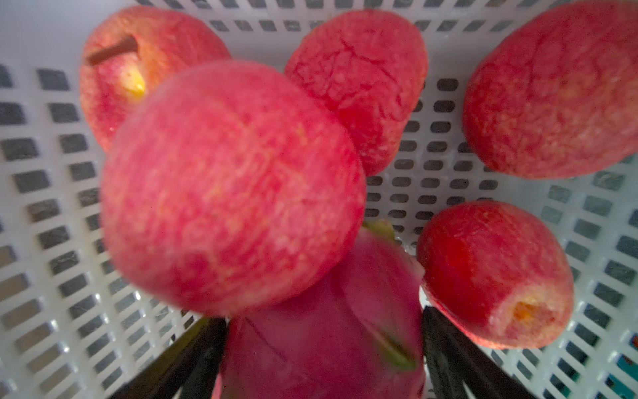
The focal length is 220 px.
**Would the red apple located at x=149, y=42 sit on the left once the photo is rotated through 180 degrees?**
no

**Taking x to grow rightward, would the offset dx = x_object - x_centre for the red apple be positive or negative?**
negative

**After a pan to centre the white basket located at x=85, y=329 that stops halfway, on which side of centre does the white basket located at x=85, y=329 remain, left or right?**
left

